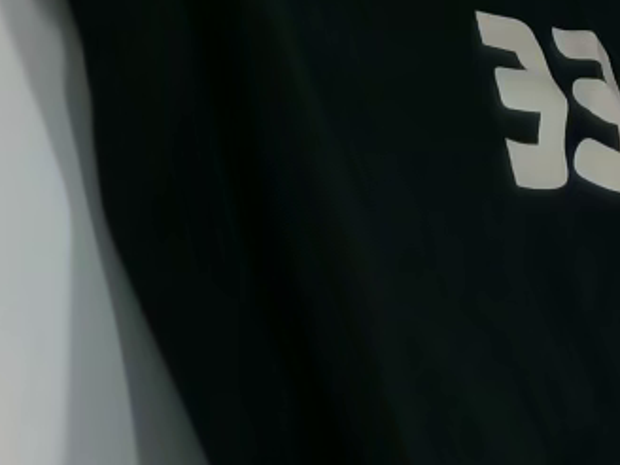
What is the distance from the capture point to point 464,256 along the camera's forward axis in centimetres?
26.9

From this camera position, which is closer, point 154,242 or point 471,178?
point 154,242

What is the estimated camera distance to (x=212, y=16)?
231mm

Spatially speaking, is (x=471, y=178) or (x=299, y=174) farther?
(x=471, y=178)

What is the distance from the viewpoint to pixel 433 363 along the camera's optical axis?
24.4 centimetres

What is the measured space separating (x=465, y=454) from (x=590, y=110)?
14.1 cm

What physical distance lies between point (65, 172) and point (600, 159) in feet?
0.593

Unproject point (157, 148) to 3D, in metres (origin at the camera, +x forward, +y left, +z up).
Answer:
(0.218, 0.028, 0.016)

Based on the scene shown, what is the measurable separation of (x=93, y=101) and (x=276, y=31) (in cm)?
4.2

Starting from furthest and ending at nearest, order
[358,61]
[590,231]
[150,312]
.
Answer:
[590,231], [358,61], [150,312]

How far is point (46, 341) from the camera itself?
0.195 m

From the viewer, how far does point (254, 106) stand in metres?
0.229

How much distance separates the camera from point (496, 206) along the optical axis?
0.287 metres

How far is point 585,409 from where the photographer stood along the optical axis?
0.286m

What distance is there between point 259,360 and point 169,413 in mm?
21

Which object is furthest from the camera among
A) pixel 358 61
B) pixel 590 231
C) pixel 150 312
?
pixel 590 231

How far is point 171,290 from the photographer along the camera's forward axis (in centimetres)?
21.3

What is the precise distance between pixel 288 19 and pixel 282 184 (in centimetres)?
4.2

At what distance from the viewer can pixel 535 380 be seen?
0.273 meters

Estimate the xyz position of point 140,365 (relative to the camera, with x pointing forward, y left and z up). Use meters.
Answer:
(0.207, 0.030, -0.024)

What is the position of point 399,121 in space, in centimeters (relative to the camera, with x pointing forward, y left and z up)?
(26.9, -2.1, 2.6)

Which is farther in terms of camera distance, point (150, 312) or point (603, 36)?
point (603, 36)

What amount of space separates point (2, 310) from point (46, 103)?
4.1 centimetres
